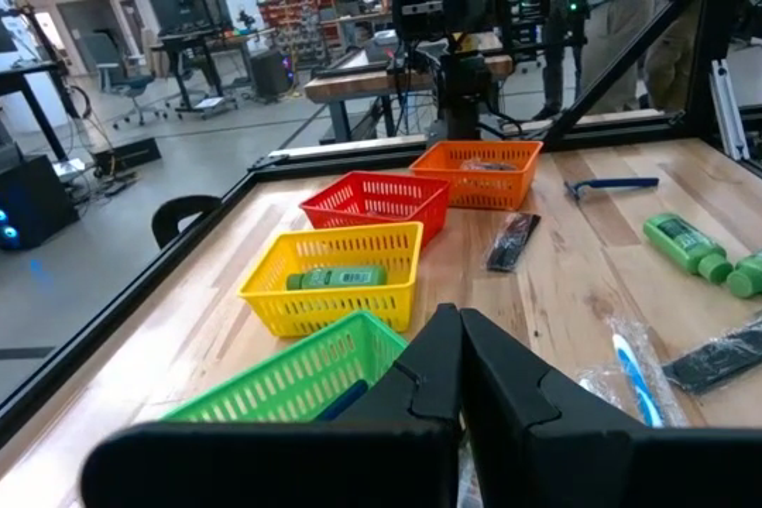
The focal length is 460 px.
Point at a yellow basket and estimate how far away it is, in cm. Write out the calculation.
Pixel: (297, 312)
Endpoints: (244, 284), (414, 276)
Size in the image = √((414 - 244)² + (284 - 276)²) = 170 px
True size ≈ 18.5 cm
Distance from the camera = focal length · true size / size in the image = 460 · 18.5 / 170 = 50.1 cm
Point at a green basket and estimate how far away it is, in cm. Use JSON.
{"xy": [284, 390], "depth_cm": 36.6}
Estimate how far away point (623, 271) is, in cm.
50.3
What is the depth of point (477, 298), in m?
0.50
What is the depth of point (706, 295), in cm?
44.7
